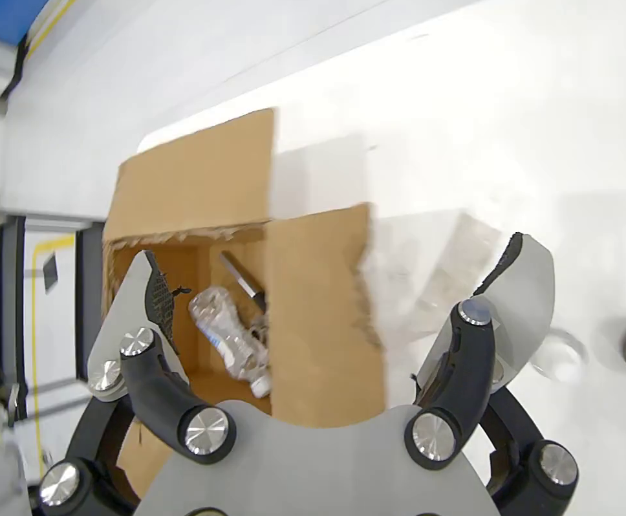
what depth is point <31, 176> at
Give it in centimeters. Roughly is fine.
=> 289 cm.
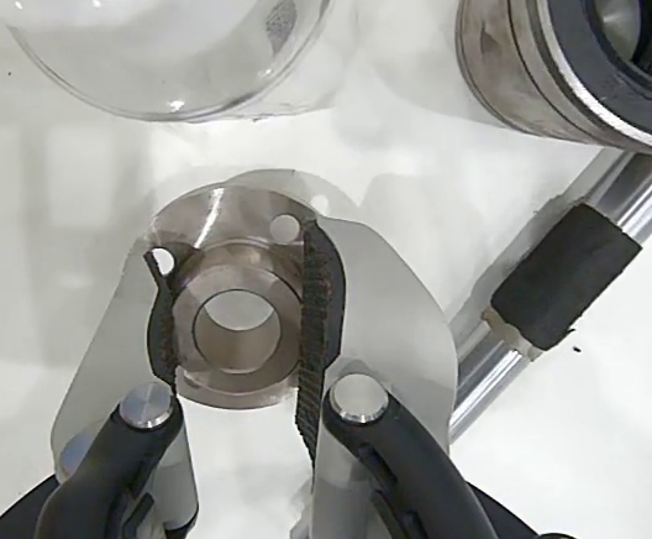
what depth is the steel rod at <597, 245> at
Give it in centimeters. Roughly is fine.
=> 14 cm.
